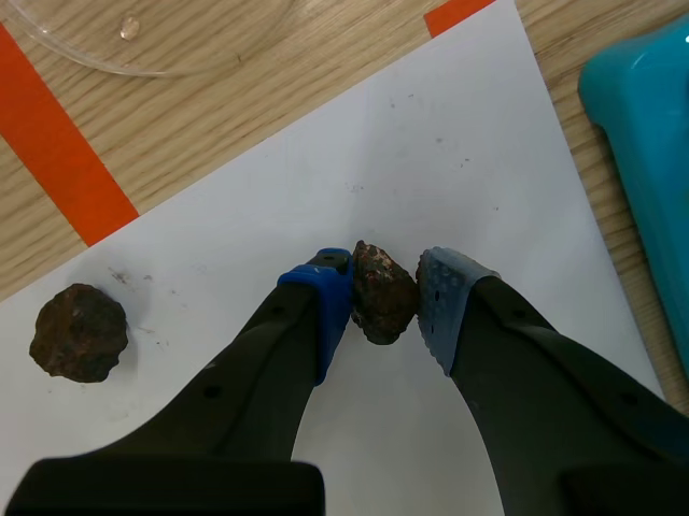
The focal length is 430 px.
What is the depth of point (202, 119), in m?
0.116
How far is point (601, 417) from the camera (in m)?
0.068
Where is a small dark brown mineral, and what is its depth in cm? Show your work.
Position in the image: (80, 341)
Opposite edges: (70, 379), (92, 287)
Size in the image = √((92 - 70)² + (379 - 287)²) = 95 px
Physical size ≈ 2.7 cm
Distance = focal length · physical size / size in the image = 430 · 2.7 / 95 = 12.2 cm
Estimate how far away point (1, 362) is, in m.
0.141
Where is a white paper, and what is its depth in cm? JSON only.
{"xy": [444, 151], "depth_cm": 11.9}
